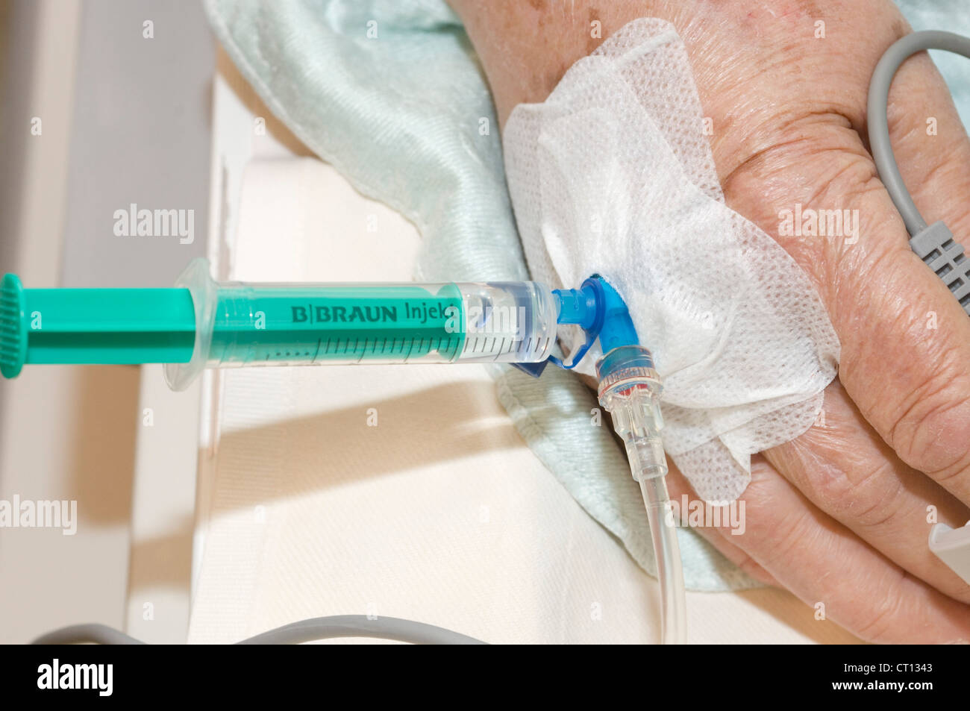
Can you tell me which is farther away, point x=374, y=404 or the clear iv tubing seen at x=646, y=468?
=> point x=374, y=404
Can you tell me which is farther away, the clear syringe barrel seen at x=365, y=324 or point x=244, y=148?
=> point x=244, y=148
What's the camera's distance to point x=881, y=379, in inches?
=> approximately 8.2in
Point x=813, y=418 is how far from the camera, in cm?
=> approximately 21.7cm
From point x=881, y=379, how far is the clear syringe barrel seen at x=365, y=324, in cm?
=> approximately 8.8cm
